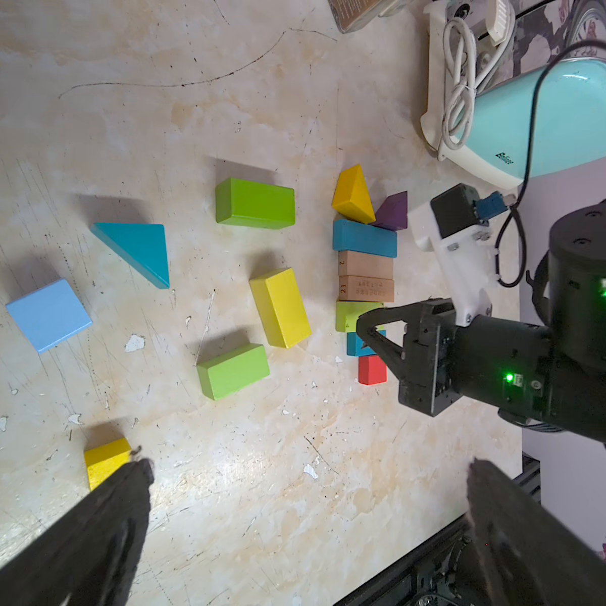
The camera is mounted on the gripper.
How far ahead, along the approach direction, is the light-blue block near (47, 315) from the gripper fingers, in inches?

3.9 in

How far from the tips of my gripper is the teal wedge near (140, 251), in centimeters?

17.7 cm

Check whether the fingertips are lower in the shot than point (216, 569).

No

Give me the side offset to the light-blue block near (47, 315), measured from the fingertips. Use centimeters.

Left by 14.2 cm

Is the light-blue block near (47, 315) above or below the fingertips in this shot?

Above

